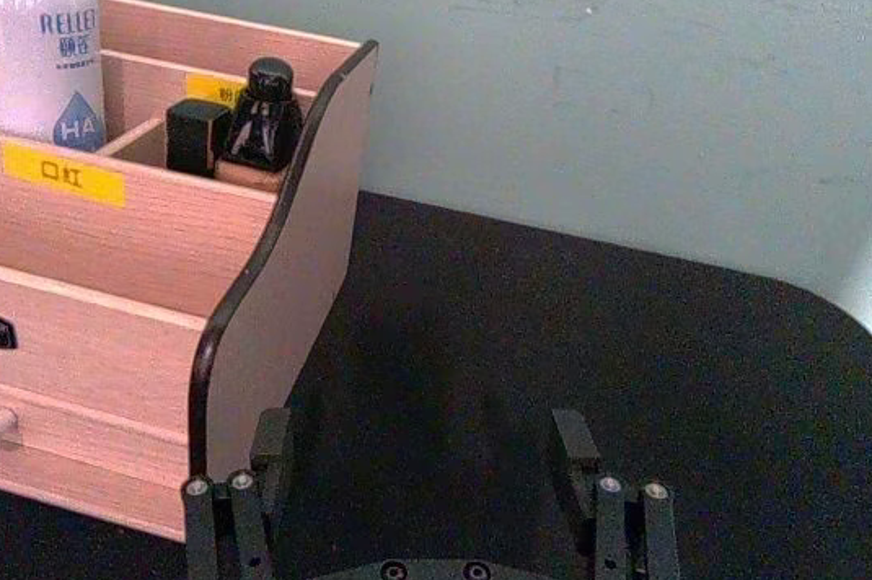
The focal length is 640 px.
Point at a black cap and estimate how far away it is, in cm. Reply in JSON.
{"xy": [196, 136], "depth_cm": 24.2}
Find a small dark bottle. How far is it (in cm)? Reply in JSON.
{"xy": [261, 126], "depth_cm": 24.1}
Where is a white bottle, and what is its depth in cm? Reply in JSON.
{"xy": [33, 15], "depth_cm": 22.9}
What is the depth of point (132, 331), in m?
0.192
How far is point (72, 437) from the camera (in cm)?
22.8
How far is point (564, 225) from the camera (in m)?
0.473
